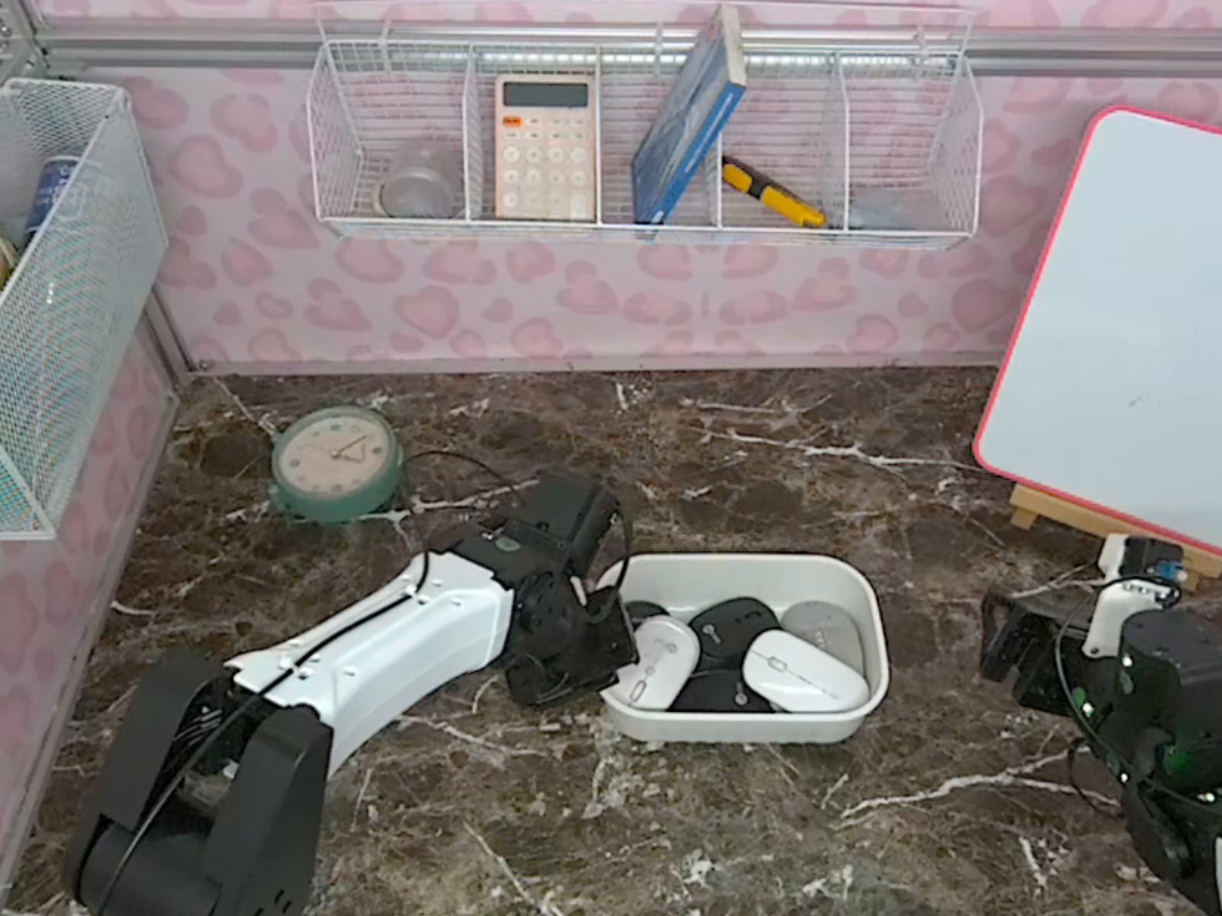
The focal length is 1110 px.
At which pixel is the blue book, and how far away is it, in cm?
(673, 149), 92.9 cm
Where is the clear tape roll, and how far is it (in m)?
(410, 192), 0.996 m
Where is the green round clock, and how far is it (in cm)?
(333, 466), 111.7 cm
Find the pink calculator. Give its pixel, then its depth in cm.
(544, 121), 96.2 cm
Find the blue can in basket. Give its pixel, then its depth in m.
(53, 170), 0.895 m
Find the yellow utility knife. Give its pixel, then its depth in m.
(770, 195), 0.988 m
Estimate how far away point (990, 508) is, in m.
1.106
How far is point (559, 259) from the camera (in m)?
1.175
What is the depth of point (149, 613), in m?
1.039
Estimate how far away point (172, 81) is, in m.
1.019
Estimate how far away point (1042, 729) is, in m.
0.956
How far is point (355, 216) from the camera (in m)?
0.997
